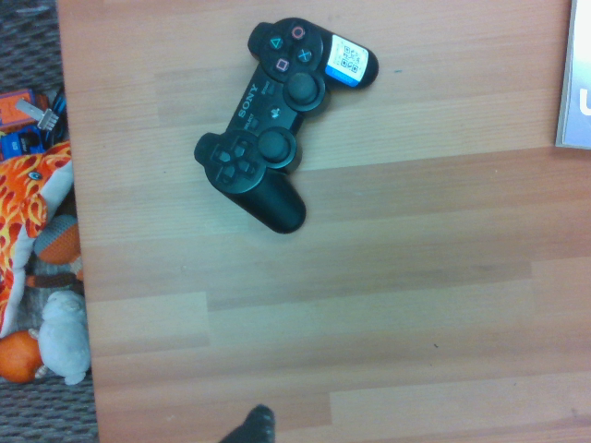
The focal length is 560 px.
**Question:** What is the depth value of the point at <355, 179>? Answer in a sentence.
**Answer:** From where the picture was taken, the point at <355, 179> is about 16.9 in away.

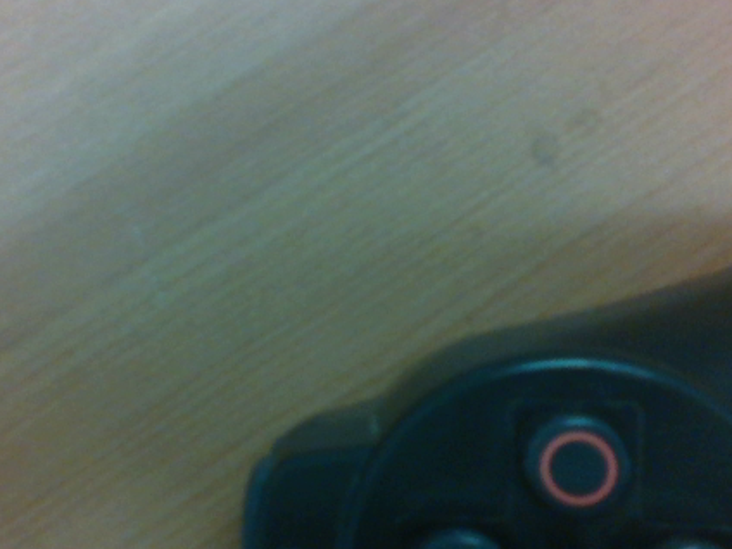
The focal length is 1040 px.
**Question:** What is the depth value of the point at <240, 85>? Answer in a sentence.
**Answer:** From where the picture was taken, the point at <240, 85> is about 5.5 in away.

